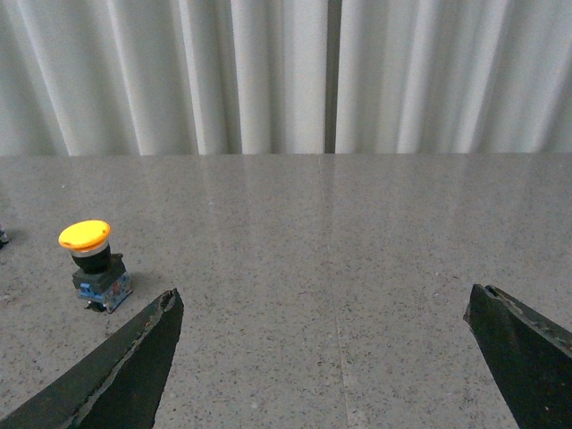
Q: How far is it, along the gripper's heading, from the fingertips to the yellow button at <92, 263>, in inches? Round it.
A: roughly 6 in
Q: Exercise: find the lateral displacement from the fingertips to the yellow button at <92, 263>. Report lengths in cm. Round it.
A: 17 cm to the left
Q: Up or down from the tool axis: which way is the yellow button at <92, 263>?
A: down
